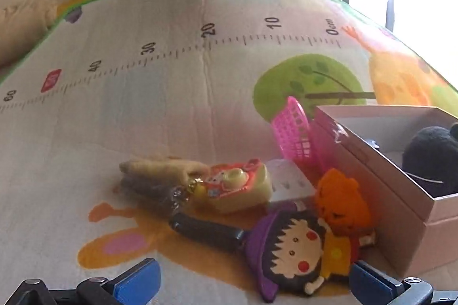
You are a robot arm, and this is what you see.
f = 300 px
Rotate the picture so its left edge becomes the top. Is the black plush seen at (437, 158) now below or above the witch-doll keychain seen at (296, 250)?
below
If a marble started at the black plush seen at (437, 158) and rolled straight toward the right edge of the photo, would it cross the photo's centre line?
no
Measuring how far the orange pumpkin charm seen at (344, 201) is from the yellow cake charm seen at (236, 186), with the tape's end hooked on the orange pumpkin charm seen at (344, 201), which way does the tape run across the photo: right or left?
left
